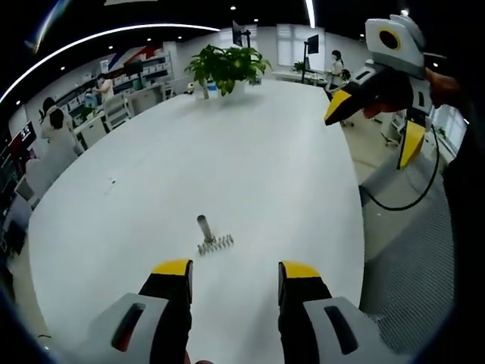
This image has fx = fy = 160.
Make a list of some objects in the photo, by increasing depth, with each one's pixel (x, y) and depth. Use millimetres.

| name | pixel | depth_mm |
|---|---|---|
| metal bolt | [201, 220] | 190 |
| metal spring | [222, 243] | 225 |
| green potted plant | [229, 66] | 553 |
| white office chair | [115, 109] | 1882 |
| green potted plant | [298, 67] | 2899 |

